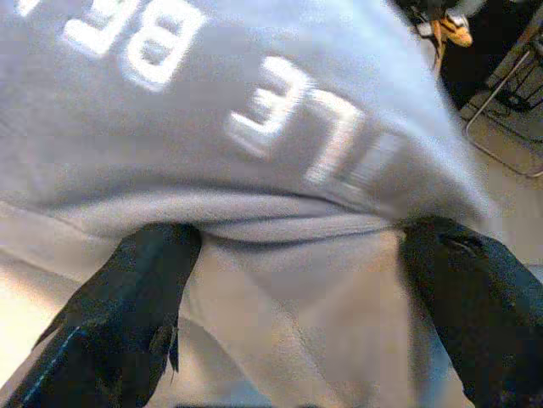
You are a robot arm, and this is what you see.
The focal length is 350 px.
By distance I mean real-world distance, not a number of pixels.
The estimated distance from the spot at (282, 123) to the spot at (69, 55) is 0.052m.
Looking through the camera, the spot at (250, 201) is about 0.085m away.
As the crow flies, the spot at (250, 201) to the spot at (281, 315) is 0.035m.
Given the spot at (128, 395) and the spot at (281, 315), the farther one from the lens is the spot at (281, 315).
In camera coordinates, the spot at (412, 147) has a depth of 0.083m.
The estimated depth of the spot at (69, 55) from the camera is 0.081m.
